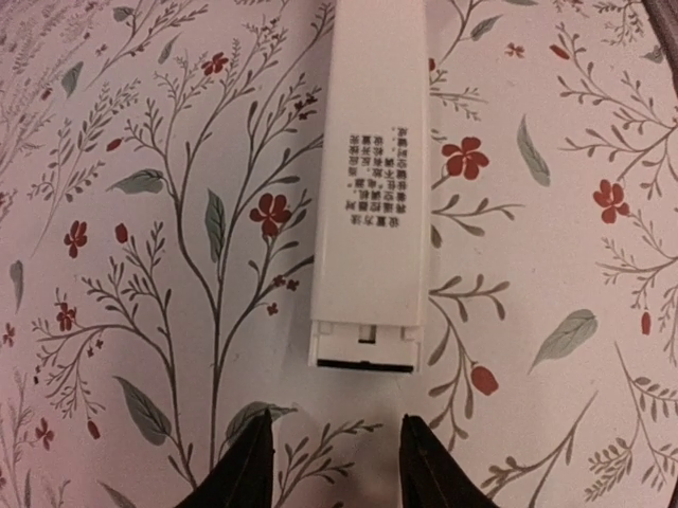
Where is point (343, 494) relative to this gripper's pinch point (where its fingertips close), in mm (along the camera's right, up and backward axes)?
(2, -27, -4)

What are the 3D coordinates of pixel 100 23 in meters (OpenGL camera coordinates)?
(-0.169, 0.161, -0.186)

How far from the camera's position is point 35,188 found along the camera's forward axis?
14.9 cm

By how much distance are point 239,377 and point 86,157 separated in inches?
5.27

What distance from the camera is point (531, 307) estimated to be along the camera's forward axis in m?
0.11

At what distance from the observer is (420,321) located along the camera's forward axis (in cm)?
8.4

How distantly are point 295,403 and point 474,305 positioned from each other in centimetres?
6.5

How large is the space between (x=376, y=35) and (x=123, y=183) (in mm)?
120

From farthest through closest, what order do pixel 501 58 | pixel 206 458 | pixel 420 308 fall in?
1. pixel 501 58
2. pixel 206 458
3. pixel 420 308

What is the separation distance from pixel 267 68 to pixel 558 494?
8.09 inches

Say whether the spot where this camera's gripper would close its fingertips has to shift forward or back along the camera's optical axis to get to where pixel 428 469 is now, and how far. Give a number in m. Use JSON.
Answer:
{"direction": "back", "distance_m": 0.028}

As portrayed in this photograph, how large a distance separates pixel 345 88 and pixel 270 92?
0.06 metres

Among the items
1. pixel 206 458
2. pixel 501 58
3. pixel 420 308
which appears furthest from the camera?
pixel 501 58

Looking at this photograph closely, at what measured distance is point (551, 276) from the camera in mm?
109

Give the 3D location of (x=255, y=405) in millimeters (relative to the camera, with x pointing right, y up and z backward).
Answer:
(-26, -51, -109)

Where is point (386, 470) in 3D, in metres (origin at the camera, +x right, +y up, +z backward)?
(0.016, -0.070, -0.099)

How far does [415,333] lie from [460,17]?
0.500ft

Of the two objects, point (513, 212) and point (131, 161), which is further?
point (131, 161)

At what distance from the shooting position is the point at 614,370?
0.316ft

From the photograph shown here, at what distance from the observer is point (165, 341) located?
118 mm

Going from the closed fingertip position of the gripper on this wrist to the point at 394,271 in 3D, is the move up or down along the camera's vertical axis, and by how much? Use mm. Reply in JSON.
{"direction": "up", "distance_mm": 46}

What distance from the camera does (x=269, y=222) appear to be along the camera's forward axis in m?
0.13

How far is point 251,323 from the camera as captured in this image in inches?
4.59

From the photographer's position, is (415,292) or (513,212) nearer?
(415,292)

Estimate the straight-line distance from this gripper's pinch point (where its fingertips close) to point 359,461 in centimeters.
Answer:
1.8

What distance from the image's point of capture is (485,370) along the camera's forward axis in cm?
10.4
